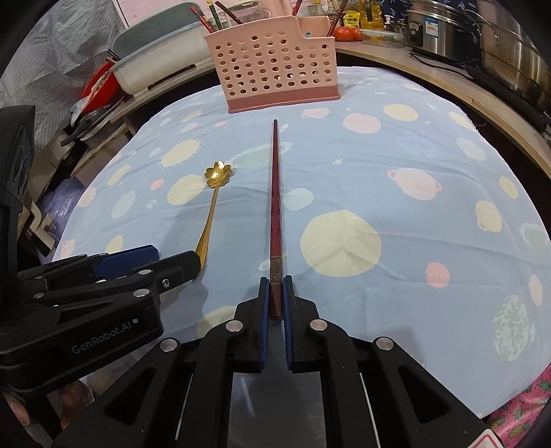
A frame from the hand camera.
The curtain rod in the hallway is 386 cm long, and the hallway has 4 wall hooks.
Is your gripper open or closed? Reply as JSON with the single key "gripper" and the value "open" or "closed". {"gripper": "closed"}
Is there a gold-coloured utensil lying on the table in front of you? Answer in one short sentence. Yes, a gold-coloured utensil is lying on the table.
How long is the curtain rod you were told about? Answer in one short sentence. The curtain rod is 386 cm long.
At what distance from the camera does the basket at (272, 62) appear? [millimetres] 240 millimetres
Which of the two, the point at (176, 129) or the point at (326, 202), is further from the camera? the point at (176, 129)
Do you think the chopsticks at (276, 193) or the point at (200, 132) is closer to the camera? the chopsticks at (276, 193)
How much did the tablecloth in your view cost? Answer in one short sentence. I can't tell what the tablecloth cost from this photo.
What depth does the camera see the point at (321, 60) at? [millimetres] 233 millimetres
